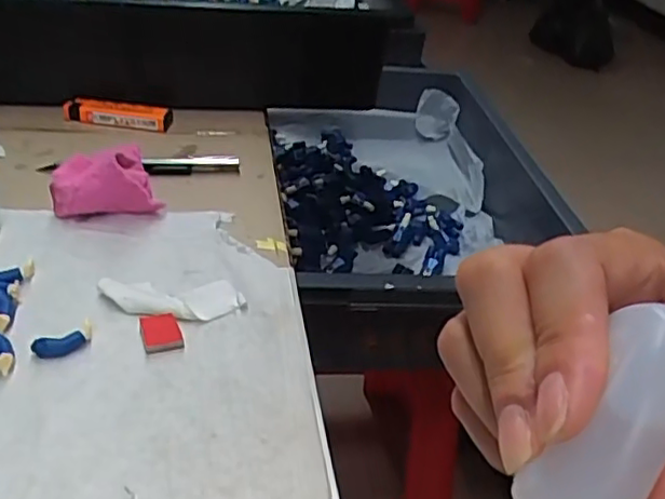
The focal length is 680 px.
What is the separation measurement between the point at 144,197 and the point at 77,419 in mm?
161

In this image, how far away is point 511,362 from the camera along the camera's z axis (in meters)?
0.151

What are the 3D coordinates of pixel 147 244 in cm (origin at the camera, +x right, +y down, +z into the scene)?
(-11.0, -0.3, 40.3)

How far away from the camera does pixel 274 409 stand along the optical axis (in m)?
0.309

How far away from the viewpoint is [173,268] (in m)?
0.385

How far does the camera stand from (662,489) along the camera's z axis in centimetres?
13.0

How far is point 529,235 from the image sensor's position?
0.910 m

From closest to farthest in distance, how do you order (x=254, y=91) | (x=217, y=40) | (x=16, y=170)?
(x=16, y=170)
(x=217, y=40)
(x=254, y=91)

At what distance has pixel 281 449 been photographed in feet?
0.944

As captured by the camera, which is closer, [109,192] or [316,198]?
[109,192]

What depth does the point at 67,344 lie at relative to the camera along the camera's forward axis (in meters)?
0.325

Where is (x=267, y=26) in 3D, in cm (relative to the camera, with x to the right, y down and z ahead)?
(-5.4, -18.3, 56.0)

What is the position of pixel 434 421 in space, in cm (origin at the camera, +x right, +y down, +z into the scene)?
(12.7, 21.4, 84.8)

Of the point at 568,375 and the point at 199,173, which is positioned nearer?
the point at 568,375

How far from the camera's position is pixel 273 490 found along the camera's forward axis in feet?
0.892

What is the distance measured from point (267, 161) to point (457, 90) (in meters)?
0.649

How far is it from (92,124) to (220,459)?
1.119 feet

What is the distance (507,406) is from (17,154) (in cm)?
43.6

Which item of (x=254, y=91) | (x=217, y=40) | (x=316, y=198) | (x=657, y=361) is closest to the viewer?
(x=657, y=361)

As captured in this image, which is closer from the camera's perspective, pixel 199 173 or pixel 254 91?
pixel 199 173

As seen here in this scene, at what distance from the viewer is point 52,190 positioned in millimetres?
414

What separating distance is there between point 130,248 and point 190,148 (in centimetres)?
14.3

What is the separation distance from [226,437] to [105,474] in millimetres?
50
